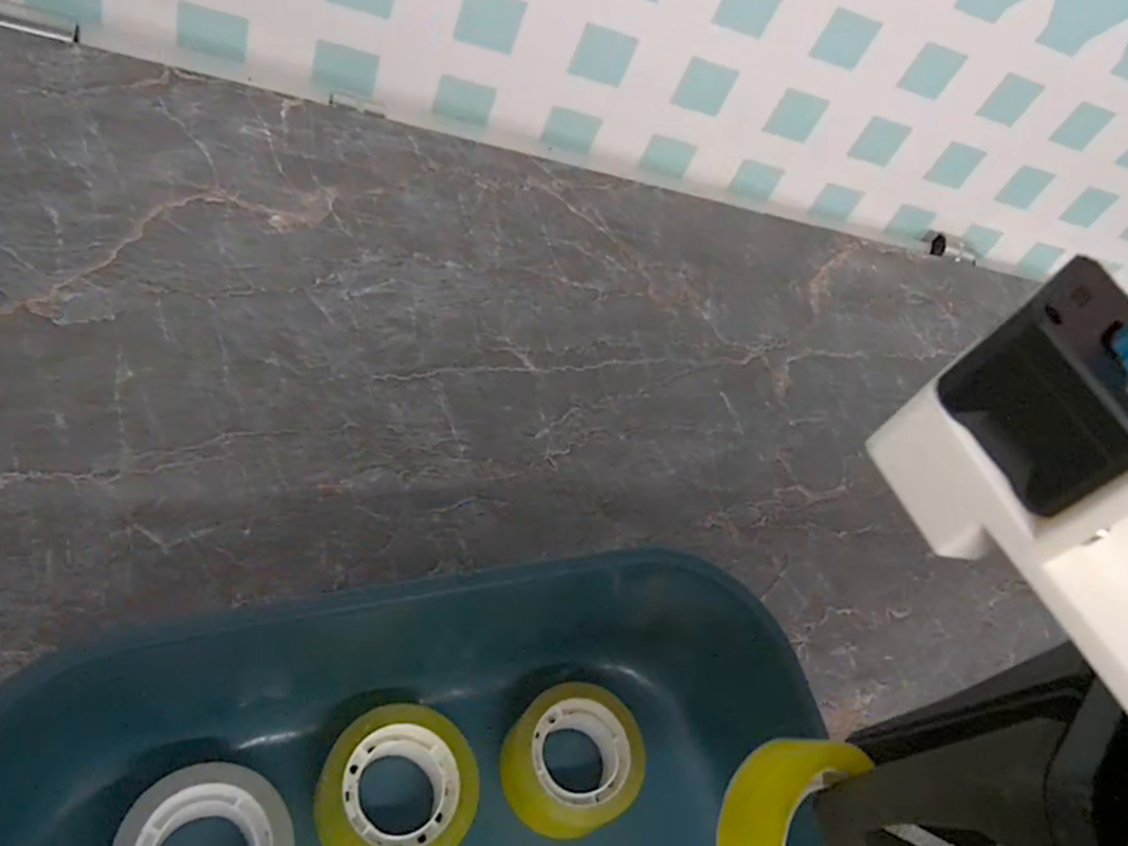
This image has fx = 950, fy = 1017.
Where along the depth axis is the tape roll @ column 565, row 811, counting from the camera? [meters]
0.313 meters or so.

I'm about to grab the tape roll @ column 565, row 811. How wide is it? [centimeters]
Probably around 5.0 centimeters.

